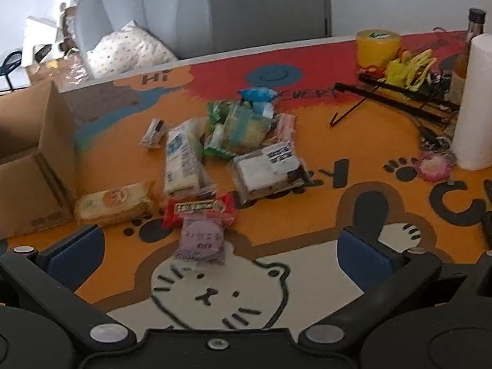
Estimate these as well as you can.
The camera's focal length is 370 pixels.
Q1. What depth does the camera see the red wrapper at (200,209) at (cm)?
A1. 35.5 centimeters

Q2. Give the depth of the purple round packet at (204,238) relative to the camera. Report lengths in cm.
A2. 32.2 centimeters

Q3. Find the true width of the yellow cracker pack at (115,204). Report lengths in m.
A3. 0.038 meters

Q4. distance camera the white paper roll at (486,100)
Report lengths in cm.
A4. 30.1 centimeters

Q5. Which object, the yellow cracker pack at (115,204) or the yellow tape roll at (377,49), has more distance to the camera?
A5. the yellow tape roll

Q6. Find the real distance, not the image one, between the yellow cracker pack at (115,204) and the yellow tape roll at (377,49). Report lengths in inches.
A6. 18.0 inches

